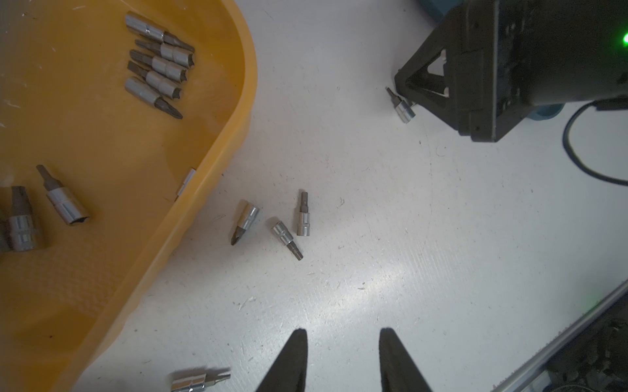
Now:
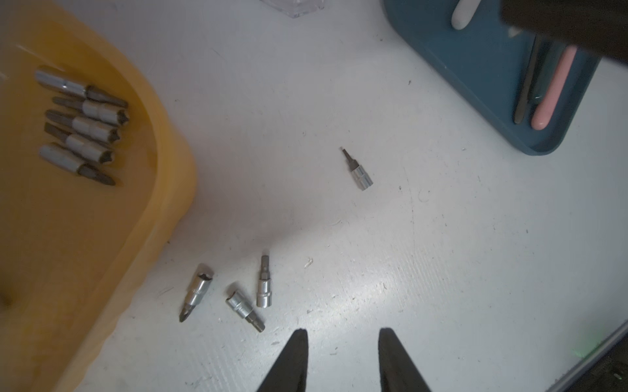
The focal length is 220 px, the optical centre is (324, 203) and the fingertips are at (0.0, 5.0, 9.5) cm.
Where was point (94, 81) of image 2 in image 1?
[169, 27]
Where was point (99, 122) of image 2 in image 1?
[173, 63]
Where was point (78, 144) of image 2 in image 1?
[155, 79]
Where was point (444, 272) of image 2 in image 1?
[458, 222]
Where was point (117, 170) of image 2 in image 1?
[182, 108]
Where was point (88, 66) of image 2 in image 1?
[165, 14]
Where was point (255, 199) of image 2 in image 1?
[296, 143]
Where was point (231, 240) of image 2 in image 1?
[275, 177]
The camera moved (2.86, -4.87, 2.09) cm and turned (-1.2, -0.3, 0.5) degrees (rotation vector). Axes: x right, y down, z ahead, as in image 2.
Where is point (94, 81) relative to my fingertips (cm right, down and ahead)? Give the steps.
In image 1: (169, 27)
Lens distortion: small
With the camera's turn undone = (169, 27) rotated by (1.2, 0.3, -0.5) degrees = (167, 21)
Disparity in x = 167 − 94 = 73 px
Pixels from centre = 167 − 324 = -157 px
Depth = (focal length × move right − pixels from centre × move ahead) / disparity = (220 × 2.86 − (-157) × 2.09) / 73 = (629.2 − (-328.13)) / 73 = 957.33 / 73 = 13.1 cm
Right of the camera ≈ -13.7 cm
Down from the camera ≈ -6.9 cm
Offset = (right, down, depth) − fingertips = (-13.7, -6.9, 13.1) − (0.0, 5.0, 9.5) = (-13.7, -11.9, 3.6) cm
Between the fingers? no
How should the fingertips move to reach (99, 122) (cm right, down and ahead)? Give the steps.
In image 1: (173, 63)
Lens distortion: small
With the camera's turn undone = (173, 63) rotated by (1.2, 0.3, -0.5) degrees = (171, 58)
Disparity in x = 171 − 99 = 72 px
Pixels from centre = 171 − 324 = -153 px
Depth = (focal length × move right − pixels from centre × move ahead) / disparity = (220 × 2.86 − (-153) × 2.09) / 72 = (629.2 − (-319.77)) / 72 = 948.97 / 72 = 13.2 cm
Right of the camera ≈ -13.5 cm
Down from the camera ≈ -4.6 cm
Offset = (right, down, depth) − fingertips = (-13.5, -4.6, 13.2) − (0.0, 5.0, 9.5) = (-13.5, -9.6, 3.7) cm
Between the fingers? no
